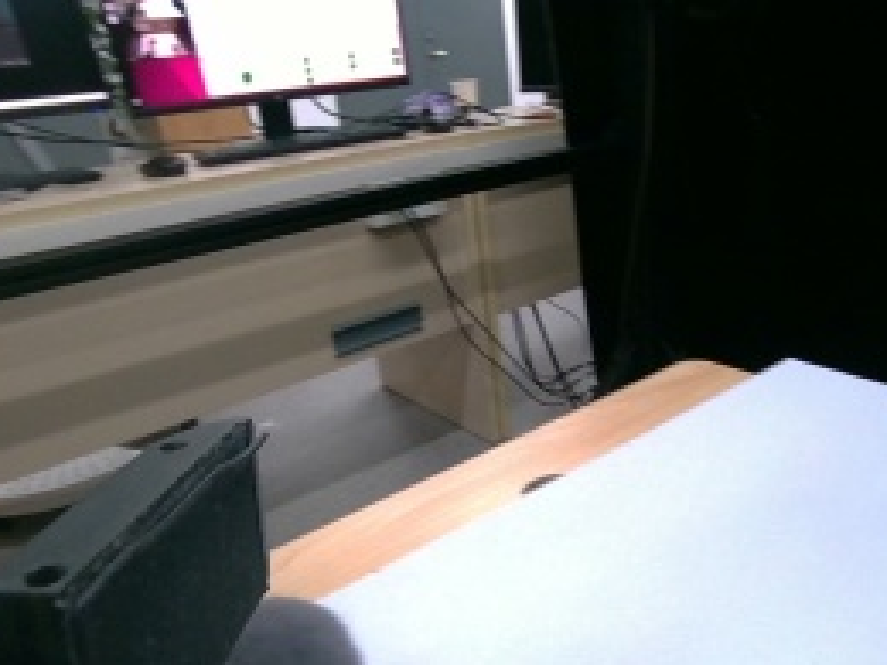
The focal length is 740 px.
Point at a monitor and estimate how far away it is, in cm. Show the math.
Location: (213, 52)
Opposite edges: (121, 66), (407, 66)
Size in the image = 407 - 121 = 286 px
Real size ~ 59.3 cm
Distance from the camera = focal length * real size / size in the image = 740 * 59.3 / 286 = 153.4 cm
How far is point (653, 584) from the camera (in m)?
0.384
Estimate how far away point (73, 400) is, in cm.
125.5
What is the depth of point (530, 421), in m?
1.903
